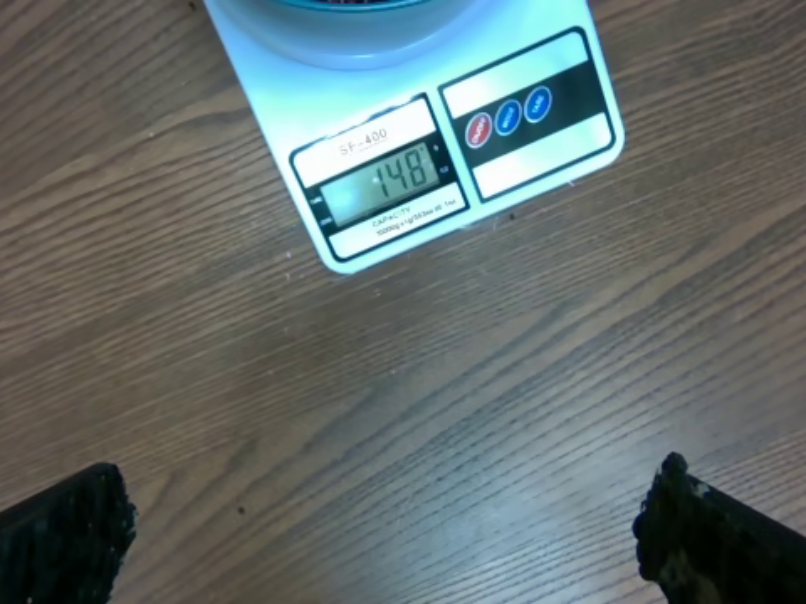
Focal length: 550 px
The estimated width of the display at (x=400, y=175) is 2 centimetres.
The z-distance from the camera to the scale at (x=434, y=106) is 24 centimetres.
The depth at the display at (x=400, y=175) is 25 centimetres.
In real life, the display at (x=400, y=175) is about 5 centimetres long.
Straight-line distance, the scale at (x=434, y=106) to the display at (x=400, y=175): 3 centimetres.
